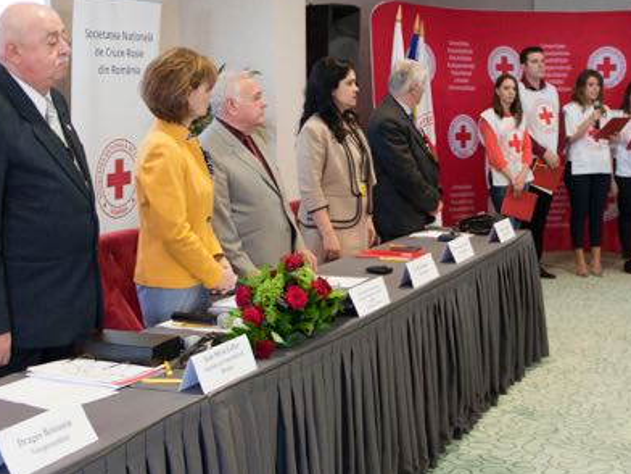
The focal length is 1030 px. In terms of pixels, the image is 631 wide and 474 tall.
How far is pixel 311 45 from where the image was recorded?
7.36 metres

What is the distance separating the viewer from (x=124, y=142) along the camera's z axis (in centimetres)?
526

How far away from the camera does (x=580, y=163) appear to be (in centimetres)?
764

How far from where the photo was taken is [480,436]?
4076mm

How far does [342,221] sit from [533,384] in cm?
126

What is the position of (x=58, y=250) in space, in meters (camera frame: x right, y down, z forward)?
(-0.65, 0.03, 2.66)

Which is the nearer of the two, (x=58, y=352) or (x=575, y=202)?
(x=58, y=352)

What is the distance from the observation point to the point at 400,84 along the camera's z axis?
4.61 metres

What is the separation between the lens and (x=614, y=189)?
8344 millimetres

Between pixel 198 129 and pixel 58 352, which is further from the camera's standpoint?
pixel 198 129

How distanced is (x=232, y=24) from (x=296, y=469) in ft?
12.1

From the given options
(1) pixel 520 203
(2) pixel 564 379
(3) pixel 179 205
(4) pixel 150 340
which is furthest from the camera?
(1) pixel 520 203

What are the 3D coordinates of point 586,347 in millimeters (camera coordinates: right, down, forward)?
(1442, 582, 5463)

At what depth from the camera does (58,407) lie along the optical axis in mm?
2098

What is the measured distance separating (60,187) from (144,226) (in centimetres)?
58

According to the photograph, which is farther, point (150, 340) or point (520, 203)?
point (520, 203)

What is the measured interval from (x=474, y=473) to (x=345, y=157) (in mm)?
1370

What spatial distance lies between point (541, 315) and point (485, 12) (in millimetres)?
4019

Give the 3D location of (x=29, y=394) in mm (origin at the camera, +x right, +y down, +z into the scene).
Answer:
(-605, 330, 2272)

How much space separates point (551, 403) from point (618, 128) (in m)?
3.73

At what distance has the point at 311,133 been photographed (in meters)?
4.18

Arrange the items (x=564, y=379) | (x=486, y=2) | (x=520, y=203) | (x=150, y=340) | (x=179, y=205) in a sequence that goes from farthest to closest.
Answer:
(x=486, y=2) → (x=520, y=203) → (x=564, y=379) → (x=179, y=205) → (x=150, y=340)

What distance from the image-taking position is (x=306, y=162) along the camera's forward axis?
4213mm
